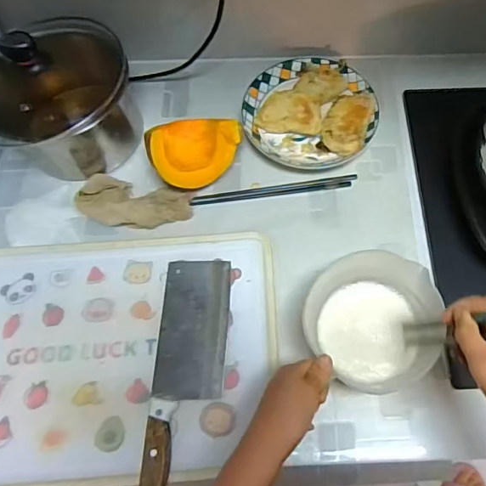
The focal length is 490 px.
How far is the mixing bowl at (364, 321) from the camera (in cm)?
56.3
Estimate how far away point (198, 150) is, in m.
0.628
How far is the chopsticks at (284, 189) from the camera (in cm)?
69.7
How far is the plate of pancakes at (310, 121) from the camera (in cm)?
72.9
